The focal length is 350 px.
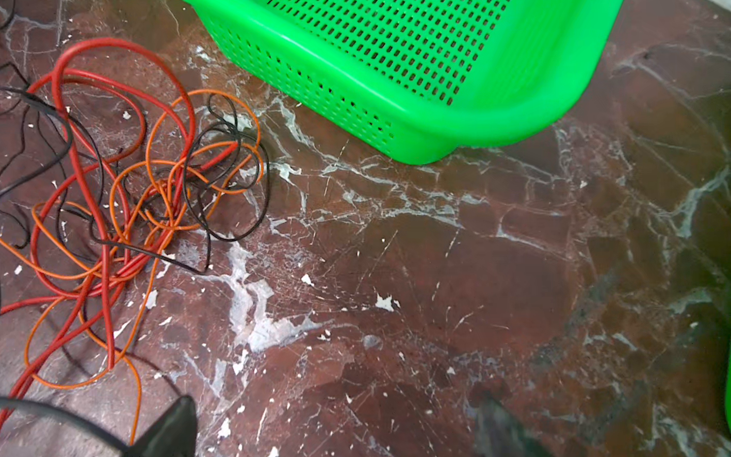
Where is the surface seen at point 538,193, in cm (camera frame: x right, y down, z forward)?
(11.9, -2.3, 25.6)

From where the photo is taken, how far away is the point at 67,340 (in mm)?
185

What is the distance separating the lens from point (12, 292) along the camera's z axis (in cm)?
18.9

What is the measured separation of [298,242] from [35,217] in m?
0.16

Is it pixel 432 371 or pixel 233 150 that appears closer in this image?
pixel 432 371

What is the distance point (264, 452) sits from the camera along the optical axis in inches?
7.36

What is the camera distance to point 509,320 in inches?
8.94

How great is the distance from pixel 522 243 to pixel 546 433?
0.10 m

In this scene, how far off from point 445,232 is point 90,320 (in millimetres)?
223

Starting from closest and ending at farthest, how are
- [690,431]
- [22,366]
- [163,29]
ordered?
[22,366] < [690,431] < [163,29]

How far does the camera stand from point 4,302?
0.614 feet

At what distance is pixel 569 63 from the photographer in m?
0.17

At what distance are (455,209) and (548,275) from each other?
0.228ft

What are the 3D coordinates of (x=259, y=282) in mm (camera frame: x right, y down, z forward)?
(-66, 31, 212)

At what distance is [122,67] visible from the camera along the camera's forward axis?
242 millimetres

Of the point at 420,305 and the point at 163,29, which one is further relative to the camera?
the point at 163,29

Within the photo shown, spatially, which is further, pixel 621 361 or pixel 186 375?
pixel 621 361

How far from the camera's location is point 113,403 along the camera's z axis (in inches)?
7.17

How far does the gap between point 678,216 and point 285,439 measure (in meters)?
0.29

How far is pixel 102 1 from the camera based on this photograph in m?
0.26

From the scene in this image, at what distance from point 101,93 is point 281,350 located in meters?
0.22

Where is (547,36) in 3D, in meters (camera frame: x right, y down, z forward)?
(0.105, -0.105, 0.211)

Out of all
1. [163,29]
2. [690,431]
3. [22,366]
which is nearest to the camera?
[22,366]
